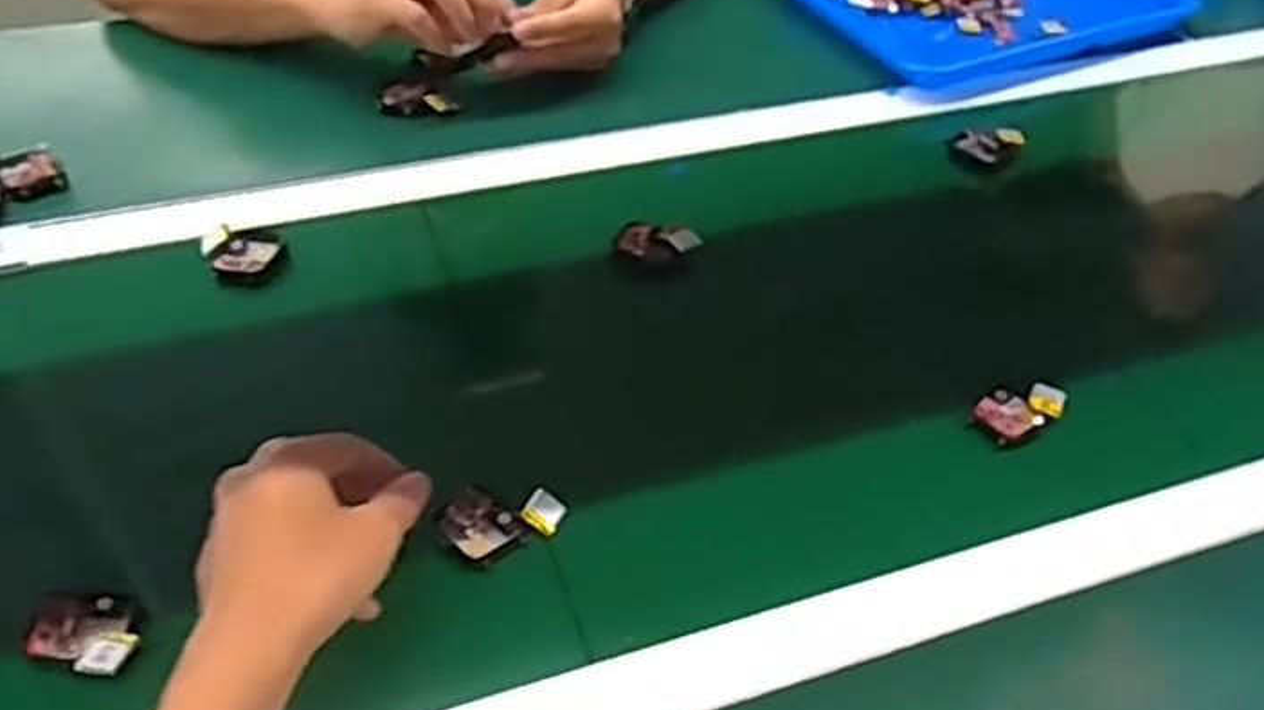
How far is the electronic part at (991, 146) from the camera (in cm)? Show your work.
Edges: (947, 146), (1026, 142)
Physical size ≈ 6.0 cm
Size in the image = sqrt((1026 - 947)^2 + (146 - 142)^2) = 79 px
Focal length ≈ 1080 px
Depth = focal length * physical size / size in the image = 1080 * 6.0 / 79 = 82.0 cm
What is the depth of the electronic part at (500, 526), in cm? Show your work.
Edges: (444, 547), (559, 498)
Physical size ≈ 6.4 cm
Size in the image = sqrt((559 - 444)^2 + (547 - 498)^2) = 125 px
Depth = focal length * physical size / size in the image = 1080 * 6.4 / 125 = 55.3 cm
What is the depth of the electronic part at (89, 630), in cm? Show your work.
Edges: (23, 636), (142, 636)
Physical size ≈ 5.5 cm
Size in the image = 142 - 23 = 119 px
Depth = focal length * physical size / size in the image = 1080 * 5.5 / 119 = 49.9 cm
